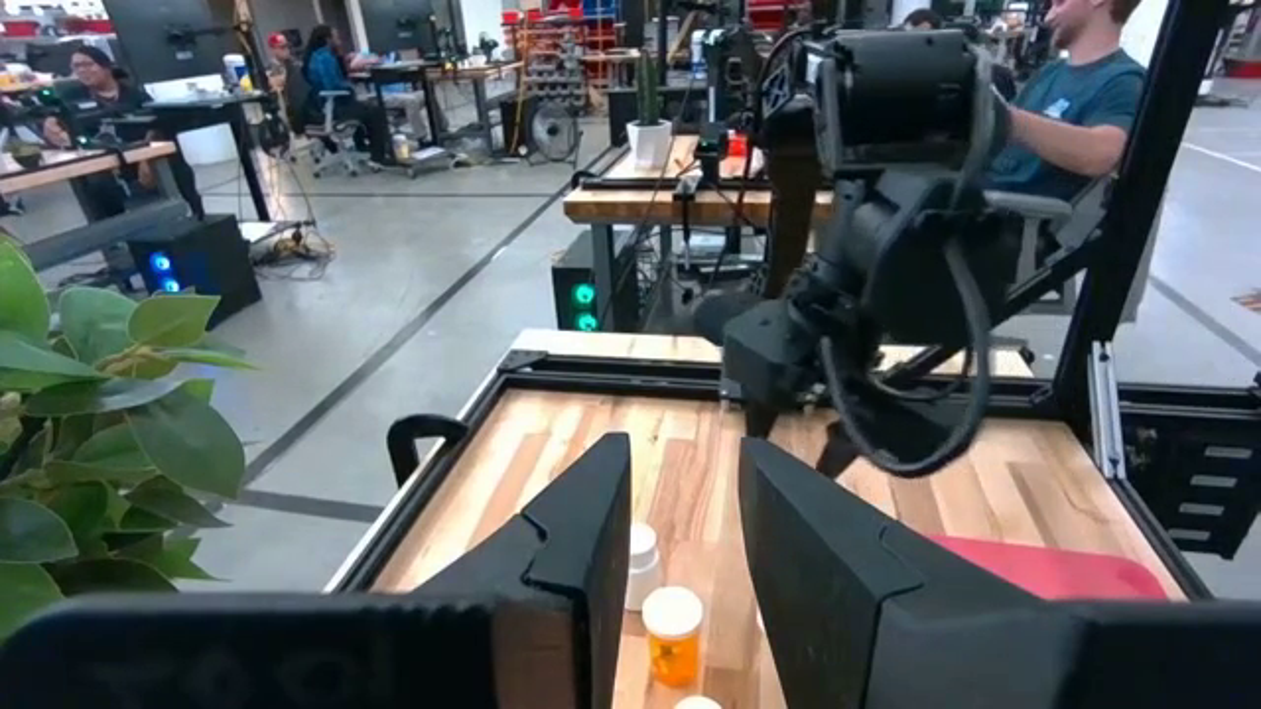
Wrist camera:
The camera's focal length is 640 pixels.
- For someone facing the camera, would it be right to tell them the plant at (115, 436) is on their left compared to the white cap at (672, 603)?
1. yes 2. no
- 2
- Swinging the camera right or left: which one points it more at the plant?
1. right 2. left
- 2
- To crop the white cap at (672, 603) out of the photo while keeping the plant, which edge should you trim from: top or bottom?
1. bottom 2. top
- 1
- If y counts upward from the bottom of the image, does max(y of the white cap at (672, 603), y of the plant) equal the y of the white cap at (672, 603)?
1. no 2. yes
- 1
